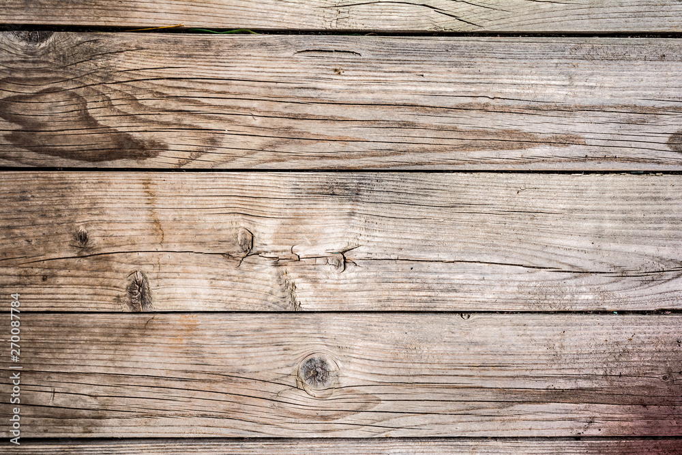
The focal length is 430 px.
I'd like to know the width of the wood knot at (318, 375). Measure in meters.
about 0.039 m
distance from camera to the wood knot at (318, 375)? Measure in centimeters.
about 42.0 cm
